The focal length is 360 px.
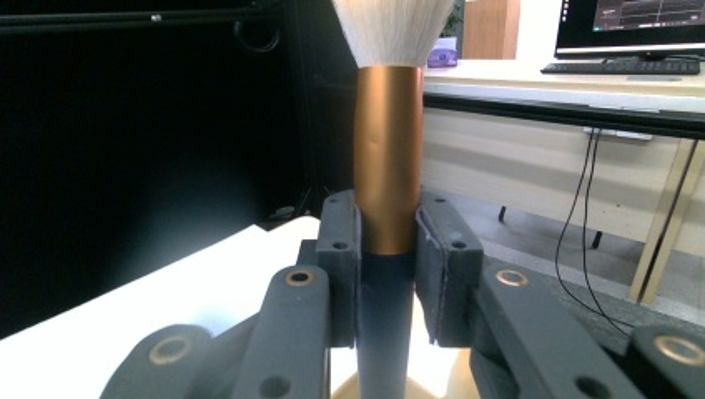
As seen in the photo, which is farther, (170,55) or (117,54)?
(170,55)

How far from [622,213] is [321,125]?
109.0 cm

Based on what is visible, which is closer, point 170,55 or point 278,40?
point 170,55

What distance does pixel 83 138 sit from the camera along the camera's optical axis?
3.242 feet

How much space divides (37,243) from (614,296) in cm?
182.1

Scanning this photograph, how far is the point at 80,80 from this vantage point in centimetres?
95.6

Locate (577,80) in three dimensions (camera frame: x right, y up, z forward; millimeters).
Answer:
(720, 376, 1143)

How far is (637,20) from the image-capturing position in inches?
49.06

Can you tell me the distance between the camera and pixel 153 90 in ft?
3.569

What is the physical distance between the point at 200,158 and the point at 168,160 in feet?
0.346

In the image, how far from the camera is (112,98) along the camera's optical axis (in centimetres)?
101.6

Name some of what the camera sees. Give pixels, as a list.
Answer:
- brush (388, 158)

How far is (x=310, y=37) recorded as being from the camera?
134.9 centimetres

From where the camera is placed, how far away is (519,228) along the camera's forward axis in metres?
1.725

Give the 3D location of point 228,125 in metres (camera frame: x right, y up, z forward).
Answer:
(-0.440, 0.261, 1.290)

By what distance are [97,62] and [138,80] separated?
0.350 feet

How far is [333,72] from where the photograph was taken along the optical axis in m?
1.371
